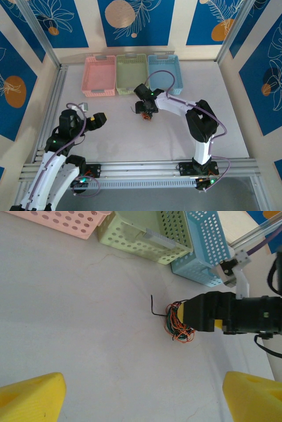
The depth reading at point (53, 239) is 28.5 cm.
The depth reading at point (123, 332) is 31.4 cm.
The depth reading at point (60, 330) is 24.9 cm.
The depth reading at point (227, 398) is 9.0 cm.
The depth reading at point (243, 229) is 77.7 cm.
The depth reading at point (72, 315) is 26.7 cm.
